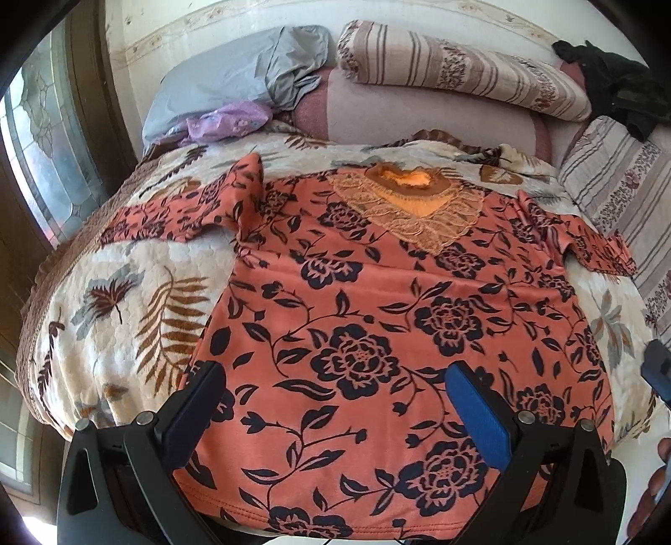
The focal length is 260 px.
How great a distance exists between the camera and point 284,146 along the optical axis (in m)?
0.58

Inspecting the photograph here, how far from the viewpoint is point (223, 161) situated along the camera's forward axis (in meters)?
0.55

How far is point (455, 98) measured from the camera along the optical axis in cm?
46.0

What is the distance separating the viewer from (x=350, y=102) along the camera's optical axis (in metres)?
0.54

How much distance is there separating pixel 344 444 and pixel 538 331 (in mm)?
249

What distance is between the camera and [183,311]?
0.26 m

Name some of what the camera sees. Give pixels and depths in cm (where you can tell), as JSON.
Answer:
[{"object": "grey pillow", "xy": [235, 79], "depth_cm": 53.7}, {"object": "purple cloth", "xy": [230, 119], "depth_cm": 52.0}, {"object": "leaf-patterned quilt", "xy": [125, 302], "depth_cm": 25.9}, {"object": "window", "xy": [37, 138]}]

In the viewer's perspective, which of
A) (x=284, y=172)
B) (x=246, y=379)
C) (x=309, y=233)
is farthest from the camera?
(x=284, y=172)

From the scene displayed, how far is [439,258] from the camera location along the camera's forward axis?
307 mm

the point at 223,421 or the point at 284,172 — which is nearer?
the point at 223,421

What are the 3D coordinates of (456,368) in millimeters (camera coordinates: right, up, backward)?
(51, -34, -96)

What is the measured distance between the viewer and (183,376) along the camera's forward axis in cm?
20.2

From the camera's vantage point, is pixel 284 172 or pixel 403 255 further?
pixel 284 172

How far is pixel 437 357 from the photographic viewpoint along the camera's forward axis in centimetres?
22.1

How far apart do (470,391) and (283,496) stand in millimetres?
162

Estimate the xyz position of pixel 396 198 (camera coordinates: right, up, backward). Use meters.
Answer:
(0.105, 0.151, -0.406)

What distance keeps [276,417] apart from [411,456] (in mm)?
113

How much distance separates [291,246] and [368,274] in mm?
103
